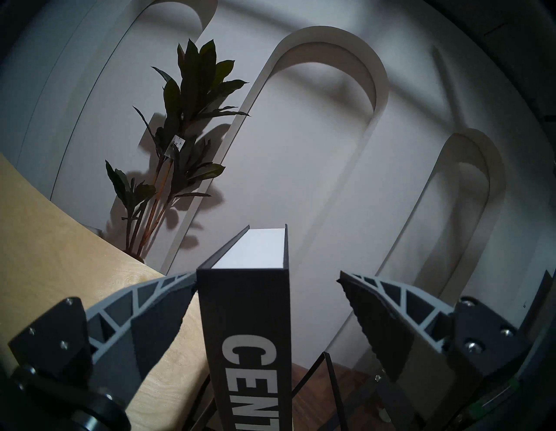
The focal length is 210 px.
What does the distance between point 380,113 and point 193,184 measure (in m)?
1.304

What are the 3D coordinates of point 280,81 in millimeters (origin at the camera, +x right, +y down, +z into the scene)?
(44, -940, 1423)

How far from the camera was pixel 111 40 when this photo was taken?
1.243 metres

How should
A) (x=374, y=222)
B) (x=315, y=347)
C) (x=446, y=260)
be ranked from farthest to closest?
(x=446, y=260), (x=315, y=347), (x=374, y=222)

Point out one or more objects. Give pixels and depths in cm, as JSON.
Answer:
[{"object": "book", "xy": [247, 316], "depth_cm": 10.1}]

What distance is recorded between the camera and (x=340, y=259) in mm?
1369

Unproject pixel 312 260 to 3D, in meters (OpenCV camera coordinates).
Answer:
(0.247, 0.301, 1.369)

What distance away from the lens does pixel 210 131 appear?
4.147 ft

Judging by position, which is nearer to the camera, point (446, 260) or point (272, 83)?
point (272, 83)

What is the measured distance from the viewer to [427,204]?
1528mm

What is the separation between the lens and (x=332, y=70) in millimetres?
1417

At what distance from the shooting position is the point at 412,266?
1575mm

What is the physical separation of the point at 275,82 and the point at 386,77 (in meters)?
0.754

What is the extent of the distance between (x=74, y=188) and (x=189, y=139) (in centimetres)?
119.6

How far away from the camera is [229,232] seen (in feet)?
5.055

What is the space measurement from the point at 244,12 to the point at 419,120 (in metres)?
1.367

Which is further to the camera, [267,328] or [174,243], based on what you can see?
[174,243]

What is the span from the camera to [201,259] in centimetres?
156.2
